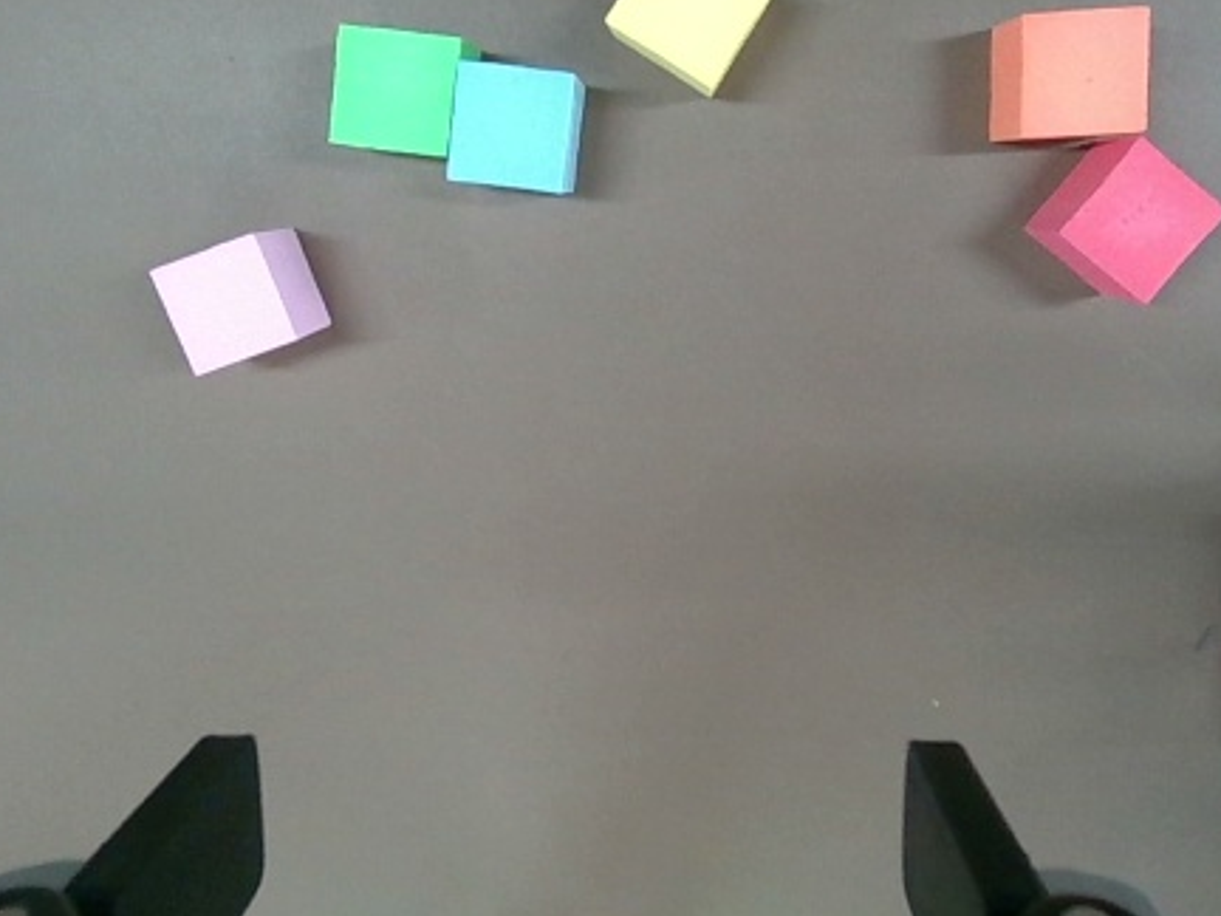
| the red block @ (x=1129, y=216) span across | 0.072m. |
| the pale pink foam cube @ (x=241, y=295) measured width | 0.078m. |
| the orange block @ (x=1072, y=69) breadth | 0.075m. |
